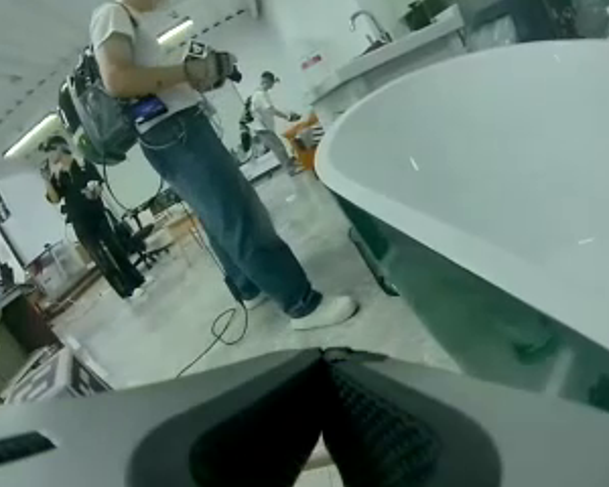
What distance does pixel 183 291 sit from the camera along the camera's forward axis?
2430 mm

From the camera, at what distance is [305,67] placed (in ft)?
7.913

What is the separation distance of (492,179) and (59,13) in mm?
4010

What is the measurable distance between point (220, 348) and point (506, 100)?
1504 millimetres

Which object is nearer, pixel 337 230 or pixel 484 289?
pixel 484 289

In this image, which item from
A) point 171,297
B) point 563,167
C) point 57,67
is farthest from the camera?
point 57,67

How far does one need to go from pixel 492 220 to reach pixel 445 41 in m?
0.636

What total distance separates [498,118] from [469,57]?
19.7 cm

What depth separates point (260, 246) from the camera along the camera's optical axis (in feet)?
3.805

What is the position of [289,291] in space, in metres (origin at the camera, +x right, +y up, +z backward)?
(-0.060, -0.187, -1.200)

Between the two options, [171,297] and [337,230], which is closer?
[337,230]

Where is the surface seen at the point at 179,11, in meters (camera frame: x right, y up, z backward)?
(-1.729, 3.046, -3.250)

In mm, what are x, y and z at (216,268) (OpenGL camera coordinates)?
(-729, -217, -2510)

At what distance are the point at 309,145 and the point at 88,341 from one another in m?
2.941

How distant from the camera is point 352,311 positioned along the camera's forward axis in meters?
1.150

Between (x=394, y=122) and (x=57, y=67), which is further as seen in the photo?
(x=57, y=67)

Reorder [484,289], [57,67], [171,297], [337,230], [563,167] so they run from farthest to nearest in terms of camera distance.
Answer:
1. [57,67]
2. [171,297]
3. [337,230]
4. [563,167]
5. [484,289]

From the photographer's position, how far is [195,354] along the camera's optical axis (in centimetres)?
149.9

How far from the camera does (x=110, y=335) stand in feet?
7.794

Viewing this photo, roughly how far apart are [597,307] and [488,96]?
2.394 ft

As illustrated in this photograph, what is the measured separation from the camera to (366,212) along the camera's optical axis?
0.361 meters

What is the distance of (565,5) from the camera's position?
71.7cm

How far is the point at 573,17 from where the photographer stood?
2.429ft
